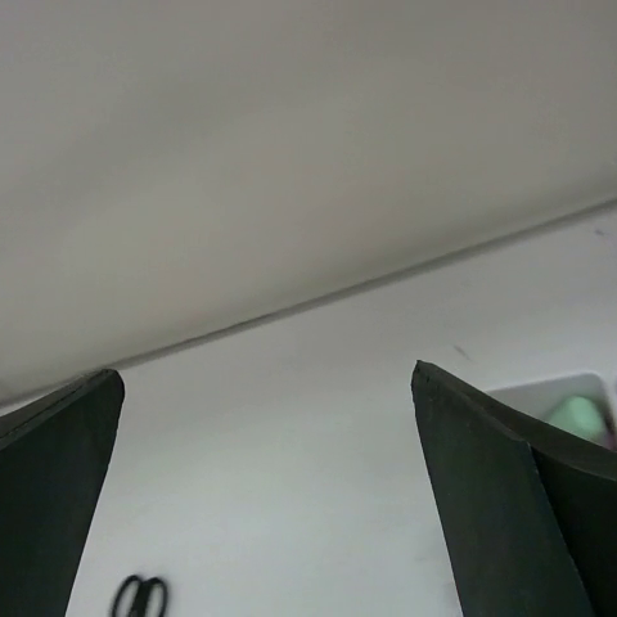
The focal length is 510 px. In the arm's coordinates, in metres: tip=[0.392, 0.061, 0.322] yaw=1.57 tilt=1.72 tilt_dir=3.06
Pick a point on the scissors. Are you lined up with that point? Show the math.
Scissors: pixel (143, 588)
Where the gripper would land if lowered vertically: below the picture
Error right in the picture ≈ -0.301 m
Error up in the picture ≈ 0.093 m
Picture right, in the arm's axes = (cos(yaw), sin(yaw)) = (cos(1.57), sin(1.57)) = (0.001, 1.000)
Picture up, in the arm's axes = (-sin(yaw), cos(yaw)) = (-1.000, 0.001)
Move = error right · picture right + error up · picture up = -0.301 · (0.001, 1.000) + 0.093 · (-1.000, 0.001) = (-0.093, -0.301) m
Target = tip + move = (0.392, 0.061) + (-0.093, -0.301) = (0.299, -0.240) m
Distance to move = √((-0.093)² + (-0.301)²) = 0.315 m
Lined up (within 0.02 m)? 0.315 ≥ 0.02, so no
